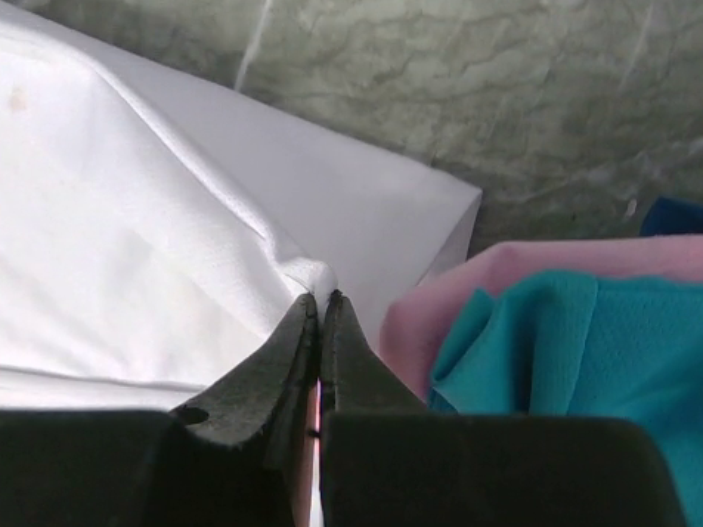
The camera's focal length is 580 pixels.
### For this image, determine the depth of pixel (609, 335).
In this image, the depth of pixel (609, 335) is roughly 11.9 cm.

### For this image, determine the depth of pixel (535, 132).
In this image, the depth of pixel (535, 132) is roughly 21.0 cm.

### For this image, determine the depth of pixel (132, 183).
In this image, the depth of pixel (132, 183) is roughly 19.3 cm.

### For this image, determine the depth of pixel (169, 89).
In this image, the depth of pixel (169, 89) is roughly 18.9 cm.

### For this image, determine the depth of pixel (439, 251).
In this image, the depth of pixel (439, 251) is roughly 22.8 cm.

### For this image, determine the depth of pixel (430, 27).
In this image, the depth of pixel (430, 27) is roughly 19.4 cm.

